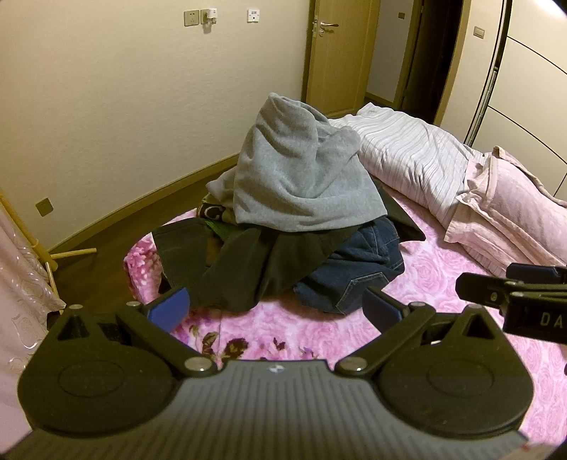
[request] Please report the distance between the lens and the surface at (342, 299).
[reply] I'd say 479 mm.
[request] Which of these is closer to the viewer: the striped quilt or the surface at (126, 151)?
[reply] The striped quilt sits closer.
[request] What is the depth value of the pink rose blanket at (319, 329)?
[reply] It's roughly 510 mm from the lens.
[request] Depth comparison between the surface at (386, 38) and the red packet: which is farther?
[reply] I don't see any red packet in this image.
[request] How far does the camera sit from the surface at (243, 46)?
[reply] The depth is 1272 mm.
